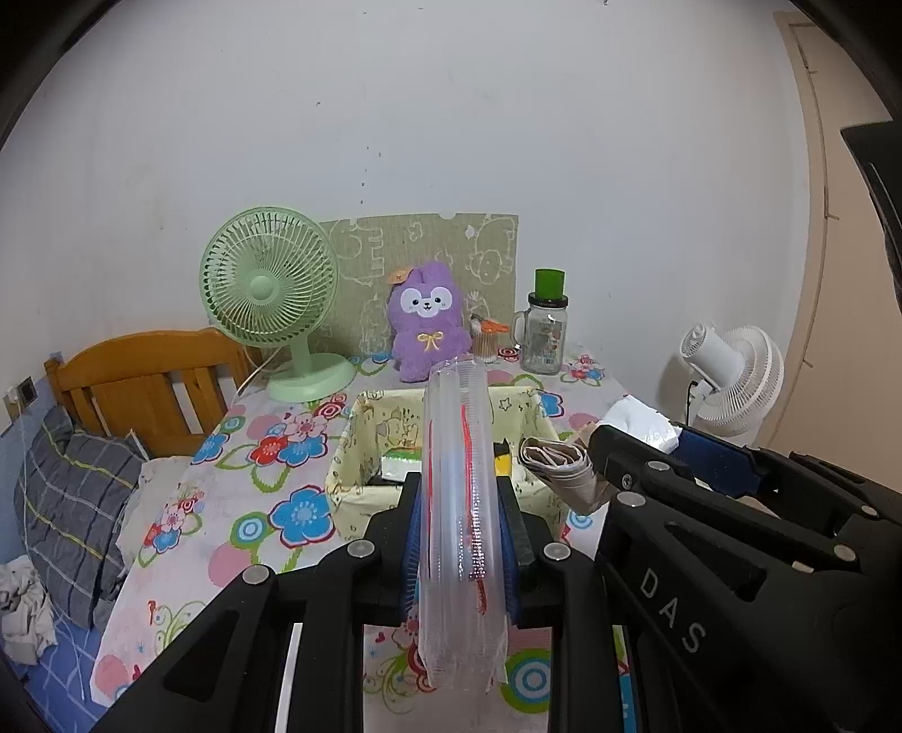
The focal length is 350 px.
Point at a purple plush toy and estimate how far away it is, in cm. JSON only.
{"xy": [427, 304], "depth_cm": 58.7}
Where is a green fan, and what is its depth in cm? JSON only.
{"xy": [268, 268], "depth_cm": 39.7}
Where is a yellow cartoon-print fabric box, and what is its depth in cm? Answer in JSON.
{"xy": [387, 421], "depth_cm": 38.2}
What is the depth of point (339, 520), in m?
0.25
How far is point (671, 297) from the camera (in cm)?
71.7
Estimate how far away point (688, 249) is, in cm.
65.6
